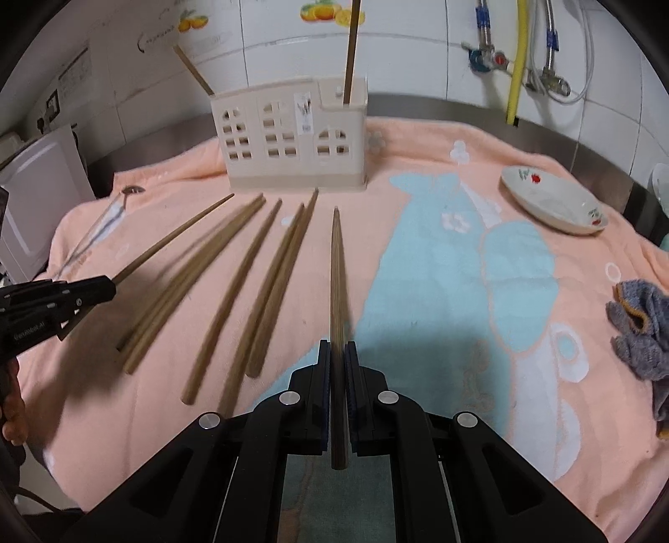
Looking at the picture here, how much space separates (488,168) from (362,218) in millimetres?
271

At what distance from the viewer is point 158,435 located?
107 mm

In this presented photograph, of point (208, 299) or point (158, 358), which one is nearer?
point (158, 358)

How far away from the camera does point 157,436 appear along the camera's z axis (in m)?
0.107

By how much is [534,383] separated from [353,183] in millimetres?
277

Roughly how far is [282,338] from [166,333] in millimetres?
93

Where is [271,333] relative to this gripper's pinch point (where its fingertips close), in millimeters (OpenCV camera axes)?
(-41, -5, 31)

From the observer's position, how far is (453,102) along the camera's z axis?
30.3cm

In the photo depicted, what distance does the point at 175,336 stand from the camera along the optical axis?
0.159 m

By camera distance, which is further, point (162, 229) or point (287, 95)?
point (162, 229)

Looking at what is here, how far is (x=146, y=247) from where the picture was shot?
24.6 cm

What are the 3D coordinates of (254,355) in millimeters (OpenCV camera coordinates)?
(-48, 43, 146)

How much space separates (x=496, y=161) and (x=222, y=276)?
0.433 meters

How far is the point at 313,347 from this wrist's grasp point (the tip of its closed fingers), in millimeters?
27

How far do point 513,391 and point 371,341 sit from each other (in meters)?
0.097

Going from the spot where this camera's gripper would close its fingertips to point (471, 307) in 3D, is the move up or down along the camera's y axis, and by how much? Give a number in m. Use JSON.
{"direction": "up", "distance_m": 0.020}

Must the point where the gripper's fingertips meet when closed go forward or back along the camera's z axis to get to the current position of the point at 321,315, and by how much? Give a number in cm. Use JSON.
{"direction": "forward", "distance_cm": 3.9}

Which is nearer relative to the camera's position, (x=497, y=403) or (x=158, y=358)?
(x=497, y=403)

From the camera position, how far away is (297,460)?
104mm

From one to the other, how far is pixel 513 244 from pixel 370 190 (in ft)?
0.588

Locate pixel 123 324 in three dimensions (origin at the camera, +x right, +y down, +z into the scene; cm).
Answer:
(-18.2, 3.5, 16.7)

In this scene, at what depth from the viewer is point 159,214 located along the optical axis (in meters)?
0.305

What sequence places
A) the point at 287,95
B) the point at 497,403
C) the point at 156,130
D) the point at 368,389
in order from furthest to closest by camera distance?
the point at 156,130, the point at 287,95, the point at 497,403, the point at 368,389

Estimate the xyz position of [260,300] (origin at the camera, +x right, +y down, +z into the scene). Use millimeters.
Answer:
(-52, 12, 178)

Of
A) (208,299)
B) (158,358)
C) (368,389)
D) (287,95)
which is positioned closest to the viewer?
(368,389)

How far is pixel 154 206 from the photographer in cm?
32.6

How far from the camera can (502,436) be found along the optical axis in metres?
0.100
